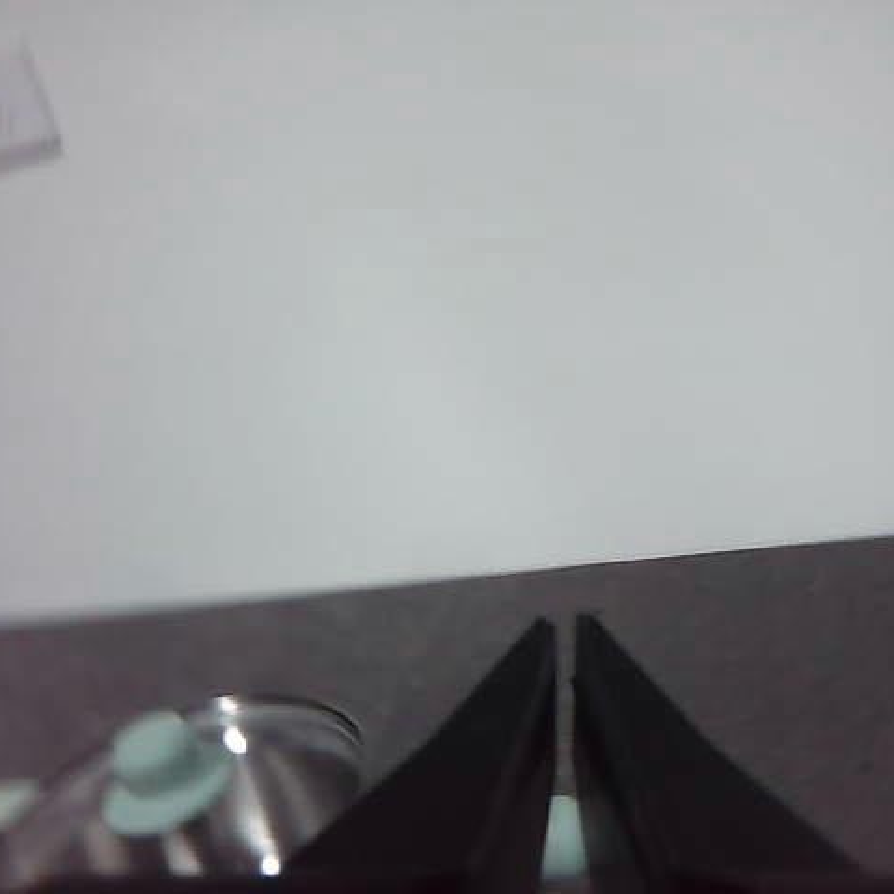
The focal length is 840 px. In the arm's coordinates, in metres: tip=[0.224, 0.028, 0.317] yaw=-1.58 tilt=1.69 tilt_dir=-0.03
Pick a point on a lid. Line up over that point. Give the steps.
Lid: at (174, 792)
Where the gripper would land: below the image
Error right in the image: about -0.182 m
Error up in the image: about 0.174 m
Image right, in the arm's axes = (cos(yaw), sin(yaw)) = (cos(-1.58), sin(-1.58)) = (-0.009, -1.000)
Image up, in the arm's axes = (-sin(yaw), cos(yaw)) = (1.000, -0.009)
Move = error right * image right + error up * image up = -0.182 * (-0.009, -1.000) + 0.174 * (1.000, -0.009) = (0.176, 0.180) m
New position = tip + move = (0.224, 0.028) + (0.176, 0.180) = (0.400, 0.208) m
Distance to move = sqrt(0.176^2 + 0.180^2) = 0.252 m
Lined up before moving (within 0.02 m)? 0.252 >= 0.02, so no
